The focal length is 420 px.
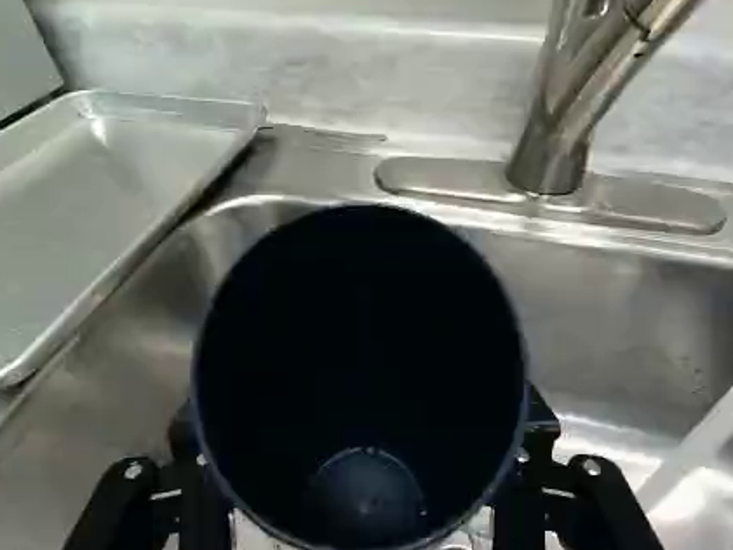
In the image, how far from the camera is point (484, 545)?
0.353m

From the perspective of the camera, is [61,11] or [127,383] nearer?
[127,383]

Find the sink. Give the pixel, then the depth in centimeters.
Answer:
[676, 291], 30.2 centimeters

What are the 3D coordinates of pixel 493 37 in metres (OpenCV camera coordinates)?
(0.104, -0.195, 0.343)

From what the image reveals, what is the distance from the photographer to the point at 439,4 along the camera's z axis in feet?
1.158

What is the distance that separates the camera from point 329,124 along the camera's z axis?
1.366ft

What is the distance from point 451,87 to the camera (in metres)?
0.372

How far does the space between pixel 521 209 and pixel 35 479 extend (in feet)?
1.157

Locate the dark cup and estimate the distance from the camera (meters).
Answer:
(350, 336), 0.167 meters

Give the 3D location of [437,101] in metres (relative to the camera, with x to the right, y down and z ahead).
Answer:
(0.065, -0.158, 0.382)

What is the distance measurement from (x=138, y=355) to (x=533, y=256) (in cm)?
29.1

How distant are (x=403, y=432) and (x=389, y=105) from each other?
307 millimetres

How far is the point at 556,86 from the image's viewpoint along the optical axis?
10.10 inches

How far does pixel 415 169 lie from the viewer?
1.164 feet

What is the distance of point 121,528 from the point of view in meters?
0.103

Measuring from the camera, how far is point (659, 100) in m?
0.336

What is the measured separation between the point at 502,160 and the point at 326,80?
0.181m

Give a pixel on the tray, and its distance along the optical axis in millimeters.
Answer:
(13, 251), 294 millimeters

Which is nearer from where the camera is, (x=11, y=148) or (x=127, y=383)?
(x=127, y=383)

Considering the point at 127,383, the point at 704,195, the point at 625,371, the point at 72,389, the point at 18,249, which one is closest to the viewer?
the point at 72,389
